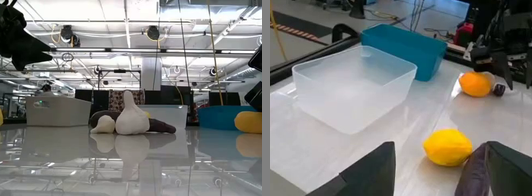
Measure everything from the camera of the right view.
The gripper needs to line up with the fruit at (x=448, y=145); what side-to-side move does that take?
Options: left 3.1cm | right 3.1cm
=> right 3.1cm
